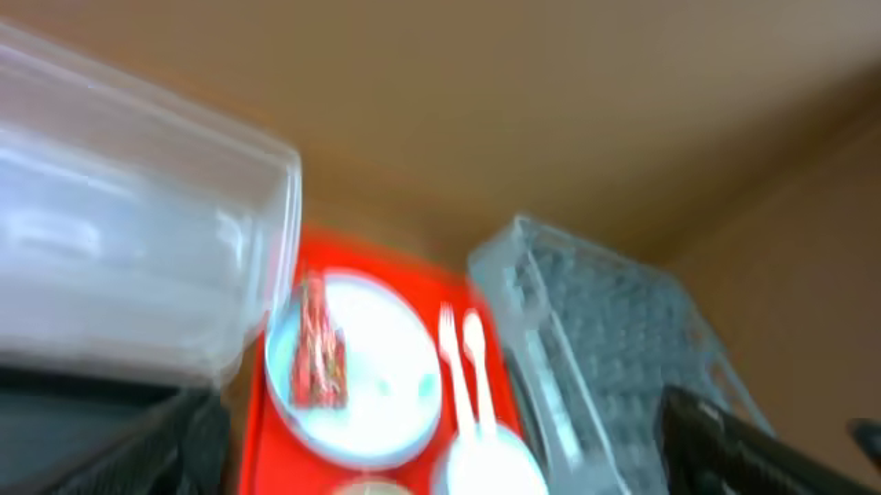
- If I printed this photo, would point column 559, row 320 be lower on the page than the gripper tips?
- No.
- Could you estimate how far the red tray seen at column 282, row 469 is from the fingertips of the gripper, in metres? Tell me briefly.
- Distance is 0.306 m.
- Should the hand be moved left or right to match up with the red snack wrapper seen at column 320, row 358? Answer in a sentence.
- It's left for the red snack wrapper seen at column 320, row 358.
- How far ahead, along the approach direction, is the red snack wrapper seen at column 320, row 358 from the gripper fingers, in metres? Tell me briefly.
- 0.246 m from the fingertips.
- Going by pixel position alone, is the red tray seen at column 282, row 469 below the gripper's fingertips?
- Yes.
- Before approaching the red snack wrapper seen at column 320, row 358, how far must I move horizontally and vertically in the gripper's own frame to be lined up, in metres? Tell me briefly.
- Move the gripper 0.110 m left and 0.193 m down.
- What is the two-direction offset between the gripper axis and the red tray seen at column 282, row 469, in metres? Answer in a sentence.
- It's 0.122 m left and 0.230 m down in the gripper's frame.
